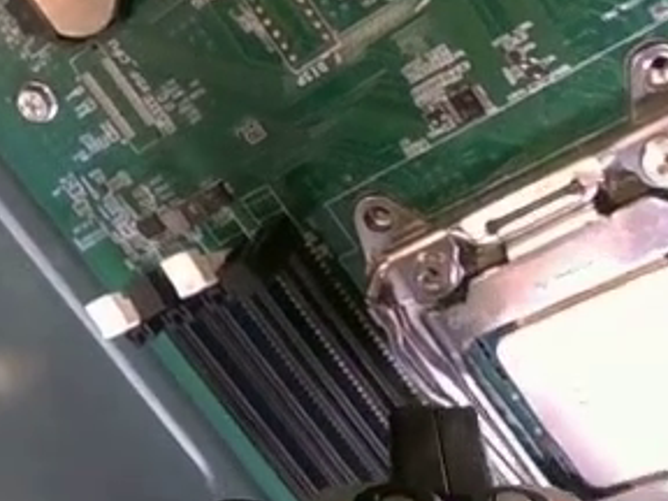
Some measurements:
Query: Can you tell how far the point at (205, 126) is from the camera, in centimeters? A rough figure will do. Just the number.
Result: 17
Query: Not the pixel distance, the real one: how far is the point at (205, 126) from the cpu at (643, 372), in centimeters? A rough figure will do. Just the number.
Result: 9
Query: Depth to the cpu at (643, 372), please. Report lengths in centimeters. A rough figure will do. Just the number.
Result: 16
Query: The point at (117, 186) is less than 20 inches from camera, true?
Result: Yes.
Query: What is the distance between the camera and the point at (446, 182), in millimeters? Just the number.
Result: 163
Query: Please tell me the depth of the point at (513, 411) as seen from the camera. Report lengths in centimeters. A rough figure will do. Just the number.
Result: 18
